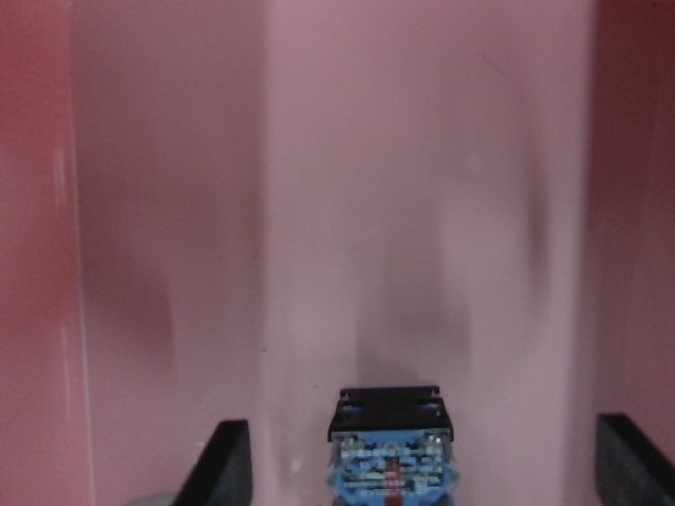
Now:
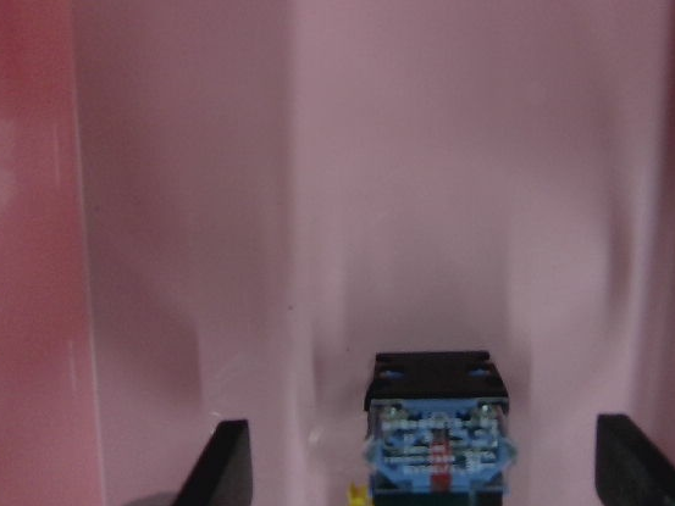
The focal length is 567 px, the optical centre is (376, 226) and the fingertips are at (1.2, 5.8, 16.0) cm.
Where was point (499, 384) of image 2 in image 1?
[445, 416]
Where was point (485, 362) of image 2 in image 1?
[434, 396]
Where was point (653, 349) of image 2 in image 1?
[582, 380]
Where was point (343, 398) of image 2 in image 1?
[310, 431]
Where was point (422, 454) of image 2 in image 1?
[377, 479]
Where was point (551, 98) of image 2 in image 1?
[489, 167]
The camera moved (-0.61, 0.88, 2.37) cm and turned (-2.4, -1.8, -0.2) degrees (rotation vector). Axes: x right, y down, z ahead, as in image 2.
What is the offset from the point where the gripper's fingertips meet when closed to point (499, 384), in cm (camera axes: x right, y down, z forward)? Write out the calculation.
In image 1: (445, 416)
Lens distortion: small
Without the rotation = (445, 416) rotated by (2.4, 1.8, 0.2) degrees = (462, 391)
Shift in x = 462 − 499 = -37 px
Pixels from centre = 462 − 376 = 86 px
Depth = (focal length × move right − pixels from centre × move ahead) ÷ shift = (567 × (-0.61) − 86 × 2.37) ÷ (-37) = (-345.87 − 203.82) ÷ (-37) = -549.69 ÷ (-37) = 14.9 cm
Right of the camera = (x − centre x) × depth ÷ focal length = (499 − 376) × 14.9 ÷ 567 = 3.2 cm
Down from the camera = (y − centre y) × depth ÷ focal length = (384 − 226) × 14.9 ÷ 567 = 4.2 cm
From the fingertips = (right, down, depth) − fingertips = (3.2, 4.2, 14.9) − (1.2, 5.8, 16.0) = (2.0, -1.6, -1.1) cm
Between the fingers? maybe
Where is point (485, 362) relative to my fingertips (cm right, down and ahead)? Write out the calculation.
In image 1: (434, 396)
Lens distortion: small
Without the rotation = (434, 396) rotated by (2.4, 1.8, 0.2) degrees = (451, 371)
Shift in x = 451 − 485 = -34 px
Pixels from centre = 451 − 376 = 75 px
Depth = (focal length × move right − pixels from centre × move ahead) ÷ shift = (567 × (-0.61) − 75 × 2.37) ÷ (-34) = (-345.87 − 177.75) ÷ (-34) = -523.62 ÷ (-34) = 15.4 cm
Right of the camera = (x − centre x) × depth ÷ focal length = (485 − 376) × 15.4 ÷ 567 = 3.0 cm
Down from the camera = (y − centre y) × depth ÷ focal length = (362 − 226) × 15.4 ÷ 567 = 3.7 cm
From the fingertips = (right, down, depth) − fingertips = (3.0, 3.7, 15.4) − (1.2, 5.8, 16.0) = (1.8, -2.1, -0.6) cm
Between the fingers? no
